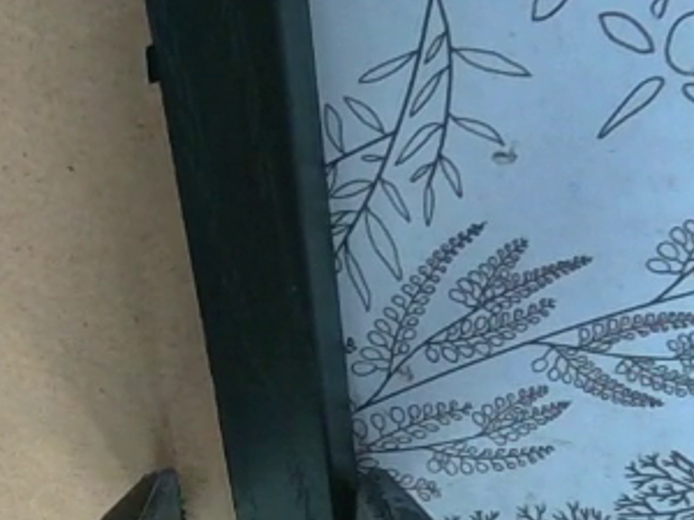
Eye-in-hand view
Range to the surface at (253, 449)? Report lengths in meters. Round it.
I'd estimate 0.14 m.
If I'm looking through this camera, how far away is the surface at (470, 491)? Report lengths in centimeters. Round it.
The surface at (470, 491) sits about 15 cm away.
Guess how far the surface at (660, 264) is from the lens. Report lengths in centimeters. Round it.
That's 13 cm.
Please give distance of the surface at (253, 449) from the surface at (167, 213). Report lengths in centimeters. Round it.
Around 4 cm, point to point.
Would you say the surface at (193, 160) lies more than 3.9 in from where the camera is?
Yes.
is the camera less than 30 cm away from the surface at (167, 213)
Yes.
